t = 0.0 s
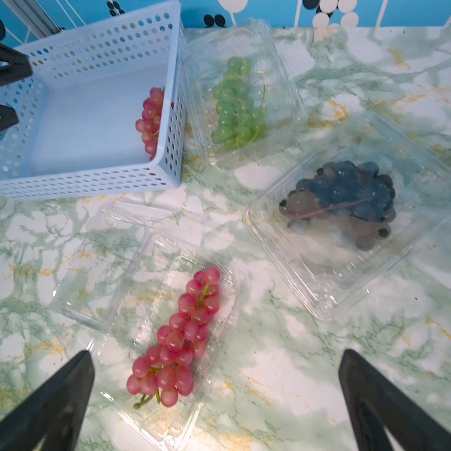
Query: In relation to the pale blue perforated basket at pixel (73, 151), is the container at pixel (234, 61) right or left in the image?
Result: right
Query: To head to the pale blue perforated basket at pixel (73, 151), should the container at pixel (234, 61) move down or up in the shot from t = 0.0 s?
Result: down
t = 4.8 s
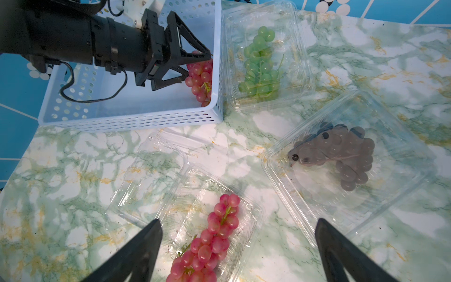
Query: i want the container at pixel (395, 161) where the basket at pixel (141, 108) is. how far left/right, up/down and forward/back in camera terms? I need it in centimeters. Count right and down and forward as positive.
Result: (-45.1, -9.5, 10.7)
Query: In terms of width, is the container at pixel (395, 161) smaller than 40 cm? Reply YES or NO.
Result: YES
